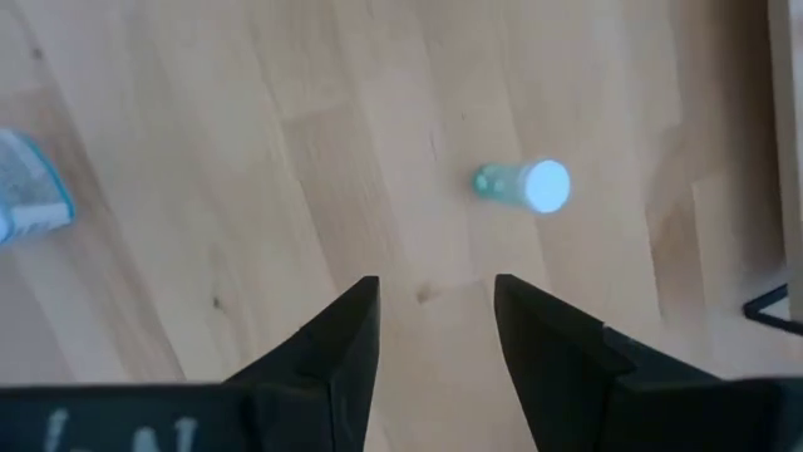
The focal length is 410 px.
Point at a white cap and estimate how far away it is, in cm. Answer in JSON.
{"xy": [547, 183], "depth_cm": 20.4}
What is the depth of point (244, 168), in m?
0.222
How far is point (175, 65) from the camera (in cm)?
20.6
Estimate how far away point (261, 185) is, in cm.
22.5
